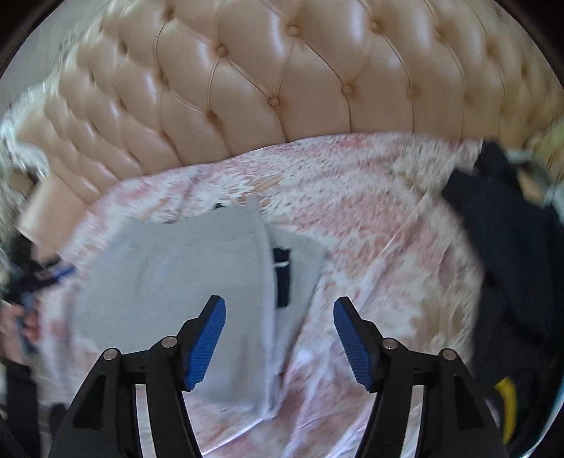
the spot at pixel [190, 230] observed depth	0.282 m
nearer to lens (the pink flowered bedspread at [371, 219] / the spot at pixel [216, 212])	the pink flowered bedspread at [371, 219]
